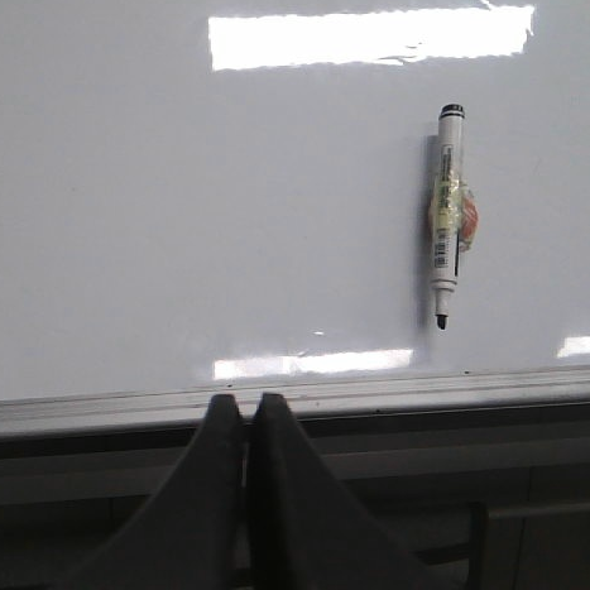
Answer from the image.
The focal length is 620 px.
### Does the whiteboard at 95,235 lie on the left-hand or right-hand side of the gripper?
left

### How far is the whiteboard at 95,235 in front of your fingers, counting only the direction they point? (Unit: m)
0.241

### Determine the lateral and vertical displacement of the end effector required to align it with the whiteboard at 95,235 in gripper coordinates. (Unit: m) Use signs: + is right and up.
[-0.083, -0.039]

